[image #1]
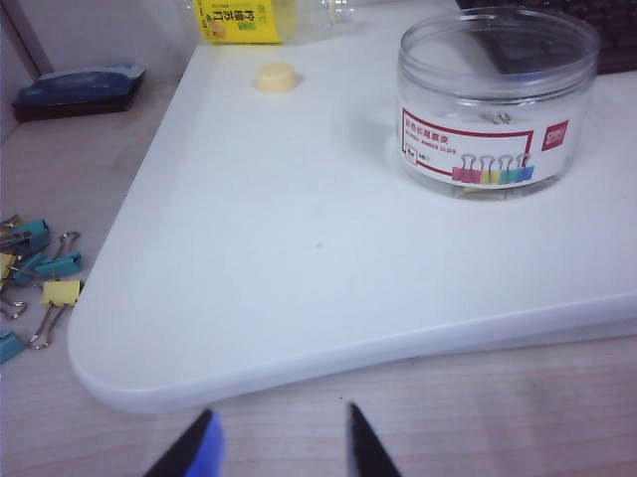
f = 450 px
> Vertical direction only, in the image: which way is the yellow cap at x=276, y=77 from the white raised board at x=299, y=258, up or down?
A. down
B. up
B. up
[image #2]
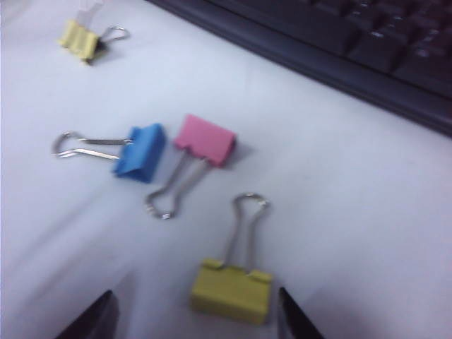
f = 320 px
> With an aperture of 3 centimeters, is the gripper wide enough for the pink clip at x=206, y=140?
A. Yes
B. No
A. Yes
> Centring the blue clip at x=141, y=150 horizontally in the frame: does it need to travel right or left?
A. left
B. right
B. right
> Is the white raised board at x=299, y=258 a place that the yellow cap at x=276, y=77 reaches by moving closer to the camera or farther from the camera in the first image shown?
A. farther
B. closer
B. closer
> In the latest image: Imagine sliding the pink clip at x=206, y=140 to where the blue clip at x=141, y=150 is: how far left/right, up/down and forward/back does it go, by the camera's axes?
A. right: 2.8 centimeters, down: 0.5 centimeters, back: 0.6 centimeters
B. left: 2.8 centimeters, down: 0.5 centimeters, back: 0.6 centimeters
B. left: 2.8 centimeters, down: 0.5 centimeters, back: 0.6 centimeters
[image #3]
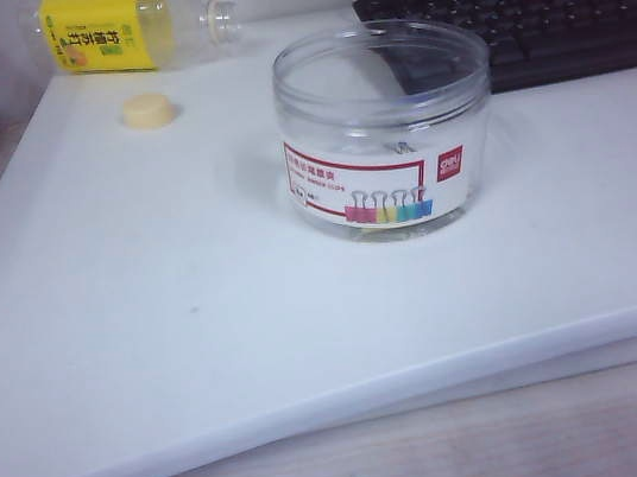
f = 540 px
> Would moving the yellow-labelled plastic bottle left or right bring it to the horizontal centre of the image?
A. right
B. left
A. right
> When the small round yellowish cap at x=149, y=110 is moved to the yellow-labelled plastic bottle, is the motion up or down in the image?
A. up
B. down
A. up
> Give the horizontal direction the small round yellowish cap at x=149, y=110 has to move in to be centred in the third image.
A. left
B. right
B. right
